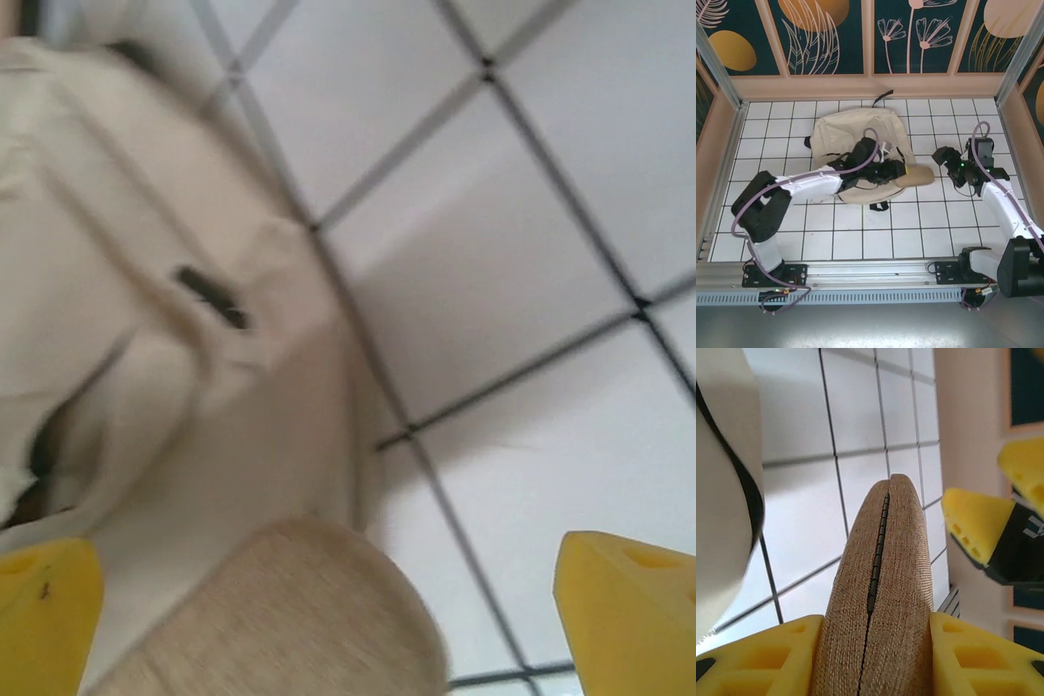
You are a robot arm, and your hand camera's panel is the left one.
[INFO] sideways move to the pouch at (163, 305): left 7.7 centimeters
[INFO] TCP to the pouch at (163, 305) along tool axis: 19.5 centimeters
